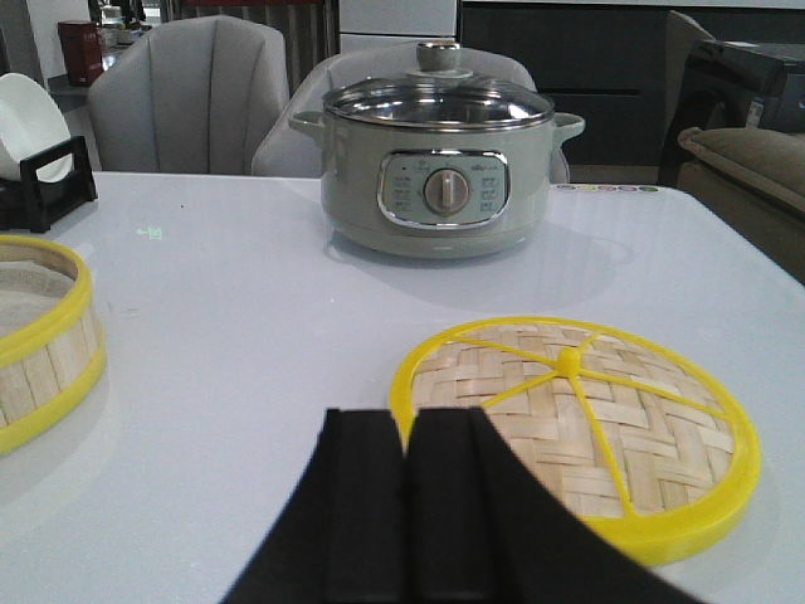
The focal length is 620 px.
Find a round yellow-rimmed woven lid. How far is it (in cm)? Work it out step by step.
Location: (630, 433)
Edge pixels: (427, 339), (747, 503)
Span in pixels = √((747 − 427)² + (503 − 339)²) = 360 px
True span ≈ 21.8 cm
Depth = focal length × true span / span in pixels = 620 × 21.8 / 360 = 37.5 cm
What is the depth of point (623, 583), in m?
0.07
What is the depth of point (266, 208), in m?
0.76
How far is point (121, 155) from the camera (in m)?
1.49
